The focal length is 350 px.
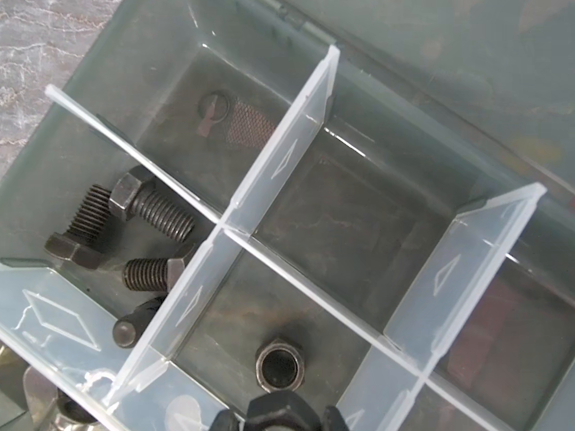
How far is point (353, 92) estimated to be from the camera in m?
0.13

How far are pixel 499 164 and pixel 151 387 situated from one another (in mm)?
141

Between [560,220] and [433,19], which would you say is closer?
[560,220]

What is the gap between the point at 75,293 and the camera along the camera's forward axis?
15.1 cm

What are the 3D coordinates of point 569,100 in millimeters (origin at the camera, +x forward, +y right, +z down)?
(164, 129, -49)

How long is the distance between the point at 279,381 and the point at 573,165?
0.523 feet

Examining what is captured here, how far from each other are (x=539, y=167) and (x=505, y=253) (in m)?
0.08

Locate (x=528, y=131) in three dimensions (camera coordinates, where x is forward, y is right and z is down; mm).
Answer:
(162, 110, -36)

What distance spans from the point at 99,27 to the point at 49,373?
15.8 centimetres

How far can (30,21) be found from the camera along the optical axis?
18.2cm

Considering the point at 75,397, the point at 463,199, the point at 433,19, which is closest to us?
the point at 75,397

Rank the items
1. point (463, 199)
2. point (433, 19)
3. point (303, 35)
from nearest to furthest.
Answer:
point (303, 35), point (463, 199), point (433, 19)

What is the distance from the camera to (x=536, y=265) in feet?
0.49

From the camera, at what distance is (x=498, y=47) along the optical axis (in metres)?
0.17

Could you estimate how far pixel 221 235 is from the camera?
10.9cm

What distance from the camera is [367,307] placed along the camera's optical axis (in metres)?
0.15

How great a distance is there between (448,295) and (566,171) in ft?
0.32

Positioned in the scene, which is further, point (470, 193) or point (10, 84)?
point (10, 84)

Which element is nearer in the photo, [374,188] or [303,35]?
[303,35]

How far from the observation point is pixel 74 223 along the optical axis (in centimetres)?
14.8

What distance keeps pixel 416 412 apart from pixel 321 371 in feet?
0.14

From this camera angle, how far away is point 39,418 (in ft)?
0.46

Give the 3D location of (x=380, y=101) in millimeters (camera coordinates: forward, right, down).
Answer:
(125, 32, -37)
